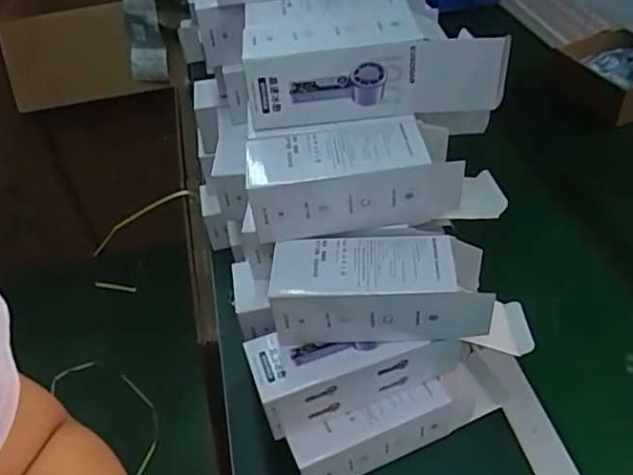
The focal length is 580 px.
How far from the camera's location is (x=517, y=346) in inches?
21.39

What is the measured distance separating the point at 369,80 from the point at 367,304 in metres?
0.206

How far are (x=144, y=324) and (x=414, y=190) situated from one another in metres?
0.760

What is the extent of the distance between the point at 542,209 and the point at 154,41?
0.959 meters

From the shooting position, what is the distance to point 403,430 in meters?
0.568

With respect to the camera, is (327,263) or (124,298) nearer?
(327,263)

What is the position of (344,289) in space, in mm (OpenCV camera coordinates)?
(24, 45, 499)

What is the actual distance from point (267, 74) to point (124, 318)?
2.452 ft

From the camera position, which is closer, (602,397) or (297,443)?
(297,443)

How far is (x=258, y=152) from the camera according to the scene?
0.576 metres

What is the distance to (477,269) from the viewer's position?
541 millimetres

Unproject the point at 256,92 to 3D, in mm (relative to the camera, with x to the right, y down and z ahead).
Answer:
(-55, -133, 536)

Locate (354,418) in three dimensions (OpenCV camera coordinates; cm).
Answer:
(3.7, 17.7, 56.9)

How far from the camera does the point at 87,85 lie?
4.718 feet

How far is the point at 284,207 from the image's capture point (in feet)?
1.723

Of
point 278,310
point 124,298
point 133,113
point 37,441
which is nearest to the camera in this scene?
point 37,441

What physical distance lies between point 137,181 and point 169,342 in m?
0.482

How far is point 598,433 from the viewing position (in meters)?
0.626

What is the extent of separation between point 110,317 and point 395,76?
2.681ft

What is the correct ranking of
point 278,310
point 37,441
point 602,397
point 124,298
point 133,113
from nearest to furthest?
point 37,441 < point 278,310 < point 602,397 < point 124,298 < point 133,113

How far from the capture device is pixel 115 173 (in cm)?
144.9

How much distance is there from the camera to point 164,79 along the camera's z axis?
1.411 m
